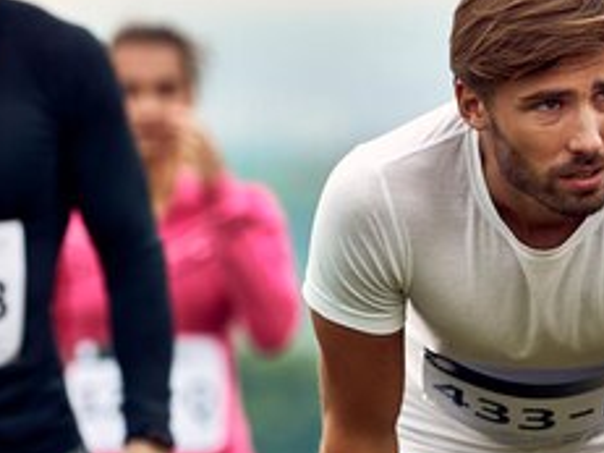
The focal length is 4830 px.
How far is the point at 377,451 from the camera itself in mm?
6492

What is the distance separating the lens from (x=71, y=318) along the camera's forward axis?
11000 mm

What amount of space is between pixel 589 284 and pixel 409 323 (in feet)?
2.35

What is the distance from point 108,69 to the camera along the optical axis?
8529mm

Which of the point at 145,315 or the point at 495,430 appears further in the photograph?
the point at 145,315

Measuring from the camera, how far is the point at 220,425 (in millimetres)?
10745

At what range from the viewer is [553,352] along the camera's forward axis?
6.55 meters

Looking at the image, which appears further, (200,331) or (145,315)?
(200,331)

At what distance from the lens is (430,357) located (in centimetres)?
684

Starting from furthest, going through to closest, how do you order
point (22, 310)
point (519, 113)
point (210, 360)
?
point (210, 360), point (22, 310), point (519, 113)

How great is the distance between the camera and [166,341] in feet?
28.3

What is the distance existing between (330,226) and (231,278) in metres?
4.75

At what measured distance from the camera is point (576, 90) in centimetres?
600

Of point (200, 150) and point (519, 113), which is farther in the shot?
point (200, 150)

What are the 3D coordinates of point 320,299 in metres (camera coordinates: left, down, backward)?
(-0.02, 0.10, -6.34)

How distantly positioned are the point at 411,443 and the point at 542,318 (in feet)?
2.27

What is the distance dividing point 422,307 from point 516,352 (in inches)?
6.1

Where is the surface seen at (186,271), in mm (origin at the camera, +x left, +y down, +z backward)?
(261, 101, -10960)

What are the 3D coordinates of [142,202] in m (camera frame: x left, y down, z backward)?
(0.28, -0.04, -8.58)

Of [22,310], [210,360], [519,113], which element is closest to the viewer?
[519,113]

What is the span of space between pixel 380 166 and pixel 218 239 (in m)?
4.76

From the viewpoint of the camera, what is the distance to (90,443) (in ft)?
35.8

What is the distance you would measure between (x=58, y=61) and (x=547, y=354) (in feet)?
6.87
